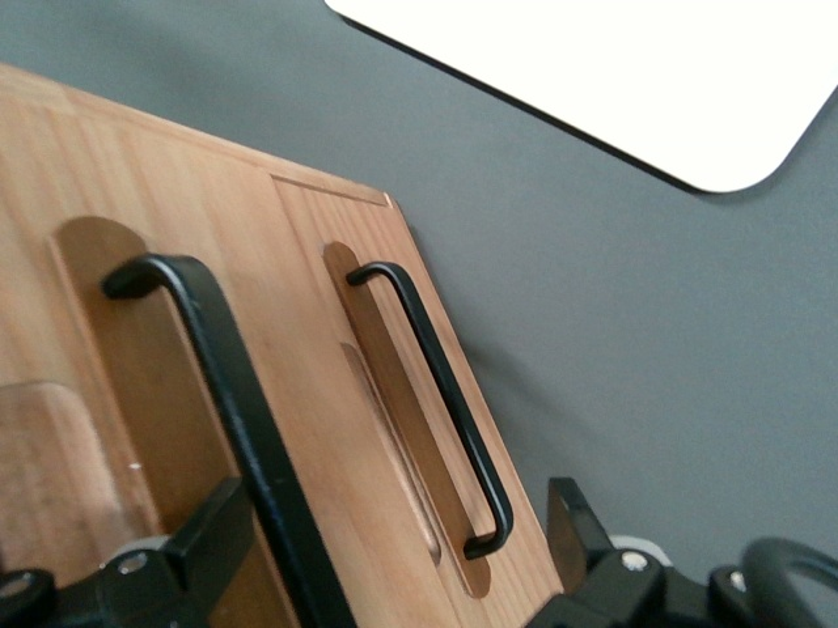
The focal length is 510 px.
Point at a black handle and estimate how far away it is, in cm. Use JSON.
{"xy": [271, 483], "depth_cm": 13.0}
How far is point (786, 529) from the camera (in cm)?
32.3
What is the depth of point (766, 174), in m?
0.306
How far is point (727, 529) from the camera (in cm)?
33.7
